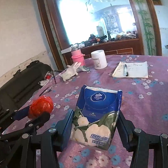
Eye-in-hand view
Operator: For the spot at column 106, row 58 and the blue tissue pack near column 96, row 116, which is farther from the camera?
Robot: It would be the spot at column 106, row 58.
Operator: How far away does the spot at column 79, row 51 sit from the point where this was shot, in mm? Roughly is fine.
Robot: 629mm or so.
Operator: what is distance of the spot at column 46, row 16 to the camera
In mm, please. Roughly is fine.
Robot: 1383mm or so.
